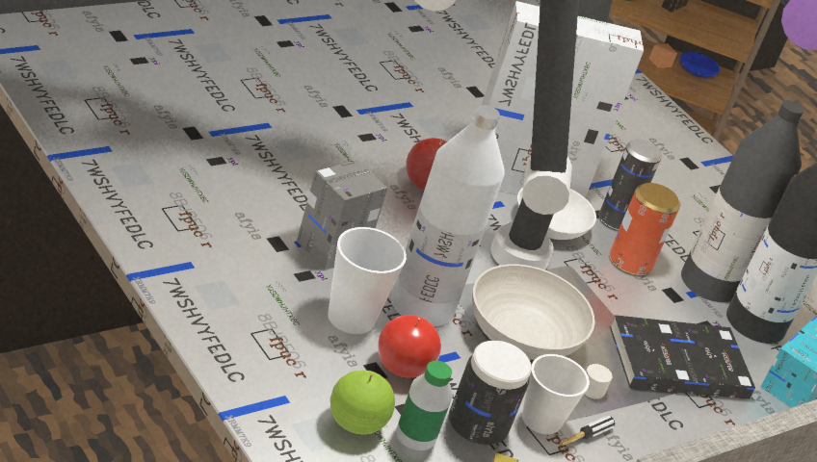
Check if the bottle at pixel (451,221) is closer to camera than the surface at (566,244). (Y/N) Answer: Y
The box at pixel (339,208) is how far from the camera? Answer: Roughly 2.06 metres
Tell me the distance between the bottle at pixel (451,221) and the cap at pixel (597,380). Answer: Roughly 0.28 metres
